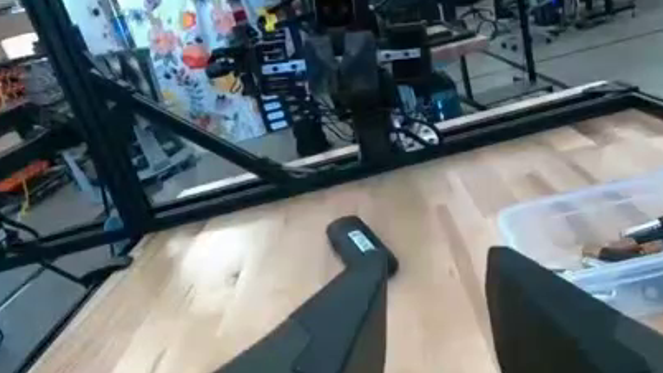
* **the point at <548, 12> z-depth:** 421.6cm
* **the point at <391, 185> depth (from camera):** 69.7cm
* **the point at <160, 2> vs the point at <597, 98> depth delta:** 316.4cm
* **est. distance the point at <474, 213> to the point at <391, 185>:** 17.0cm
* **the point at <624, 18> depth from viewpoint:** 430.2cm
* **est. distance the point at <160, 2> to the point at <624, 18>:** 367.5cm
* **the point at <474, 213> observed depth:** 54.4cm
